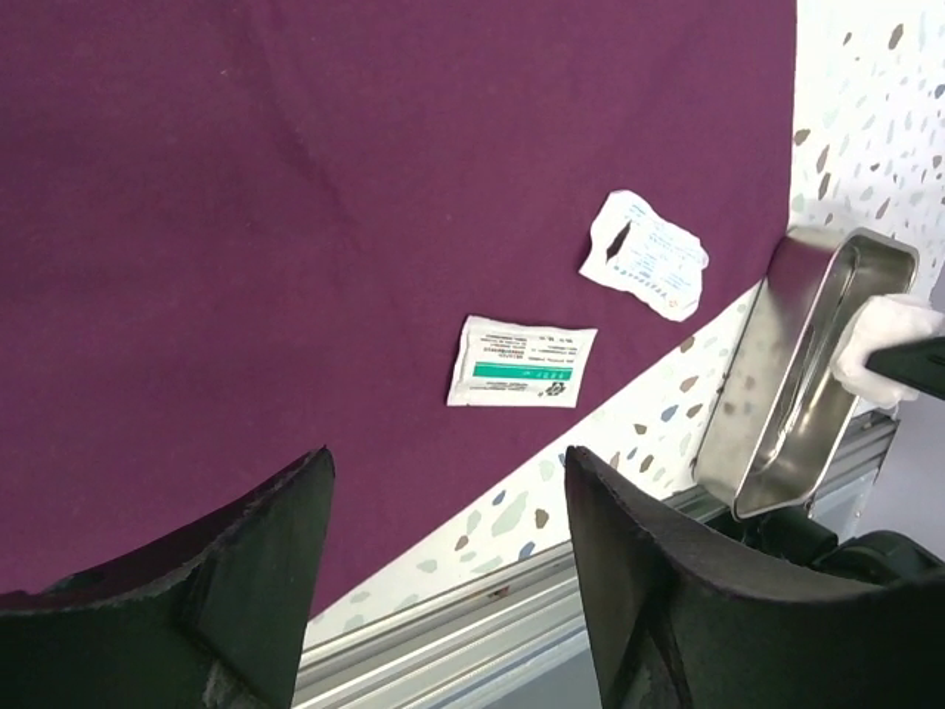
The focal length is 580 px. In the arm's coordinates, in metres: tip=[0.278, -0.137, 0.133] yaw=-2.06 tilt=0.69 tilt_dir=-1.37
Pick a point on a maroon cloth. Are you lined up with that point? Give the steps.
Maroon cloth: at (267, 198)
Spot straight below the gripper: (307, 320)
Offset right in the image: about -0.008 m
Offset up in the image: about 0.050 m
Image right, in the arm's axes = (cos(yaw), sin(yaw)) = (cos(-2.06), sin(-2.06)) = (-0.470, -0.883)
Image up, in the arm's axes = (-sin(yaw), cos(yaw)) = (0.883, -0.470)
Move = offset right * image right + offset up * image up = -0.008 * (-0.470, -0.883) + 0.050 * (0.883, -0.470) = (0.048, -0.016) m
Target = tip + move = (0.278, -0.137) + (0.048, -0.016) = (0.326, -0.153) m
Distance to move = sqrt(0.048^2 + (-0.016)^2) = 0.051 m
Lined up (within 0.02 m)? 0.051 >= 0.02, so no
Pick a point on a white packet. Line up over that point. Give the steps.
White packet: at (510, 365)
Spot straight below the gripper: (307, 320)
Offset right in the image: about 0.104 m
Offset up in the image: about -0.046 m
Image right, in the arm's axes = (cos(yaw), sin(yaw)) = (cos(-2.06), sin(-2.06)) = (-0.470, -0.883)
Image up, in the arm's axes = (-sin(yaw), cos(yaw)) = (0.883, -0.470)
Move = offset right * image right + offset up * image up = 0.104 * (-0.470, -0.883) + (-0.046) * (0.883, -0.470) = (-0.089, -0.070) m
Target = tip + move = (0.278, -0.137) + (-0.089, -0.070) = (0.189, -0.207) m
Distance to move = sqrt((-0.089)^2 + (-0.070)^2) = 0.113 m
Lined up to begin with (within 0.02 m)? 0.113 >= 0.02, so no
